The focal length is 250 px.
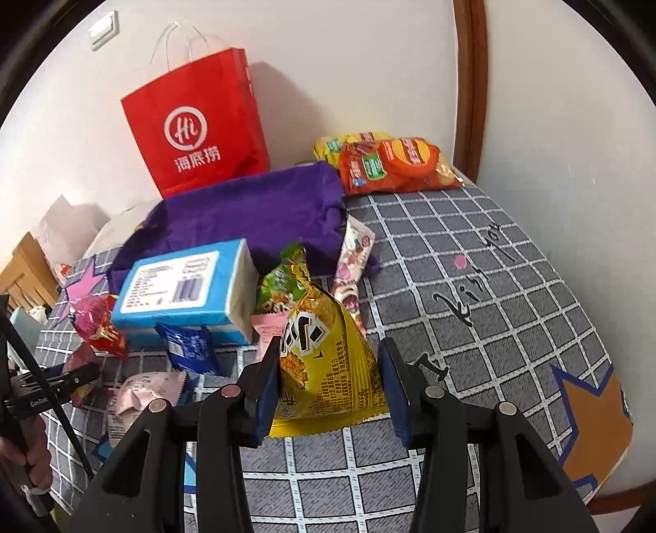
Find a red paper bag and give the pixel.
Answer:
(197, 127)

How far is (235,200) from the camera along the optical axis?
1.290ft

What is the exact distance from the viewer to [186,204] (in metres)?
0.392

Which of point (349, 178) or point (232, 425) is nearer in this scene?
point (232, 425)

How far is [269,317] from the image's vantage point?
207 mm

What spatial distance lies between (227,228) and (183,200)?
146 mm

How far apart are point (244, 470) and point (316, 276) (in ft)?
0.648

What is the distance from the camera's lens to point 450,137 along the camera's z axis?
0.508m

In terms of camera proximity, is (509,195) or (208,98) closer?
(208,98)

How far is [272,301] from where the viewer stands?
21.3 centimetres

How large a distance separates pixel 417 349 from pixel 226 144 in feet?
1.362

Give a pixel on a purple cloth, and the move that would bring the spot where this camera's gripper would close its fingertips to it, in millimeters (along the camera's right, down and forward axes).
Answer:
(254,209), offset (-123, -144, 239)

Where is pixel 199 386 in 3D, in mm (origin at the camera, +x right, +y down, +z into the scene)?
(-121, 97, 191)

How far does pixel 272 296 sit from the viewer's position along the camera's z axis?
0.210 meters

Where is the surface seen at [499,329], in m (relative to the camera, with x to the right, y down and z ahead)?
(0.154, 0.047, 0.196)

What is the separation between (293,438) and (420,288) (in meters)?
0.178

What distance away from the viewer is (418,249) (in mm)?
276

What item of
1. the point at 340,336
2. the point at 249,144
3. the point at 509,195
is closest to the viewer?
the point at 340,336

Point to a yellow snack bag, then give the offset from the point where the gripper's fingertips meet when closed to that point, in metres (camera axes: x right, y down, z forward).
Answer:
(328, 349), offset (-0.003, -0.010, -0.035)

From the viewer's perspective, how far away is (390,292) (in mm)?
240
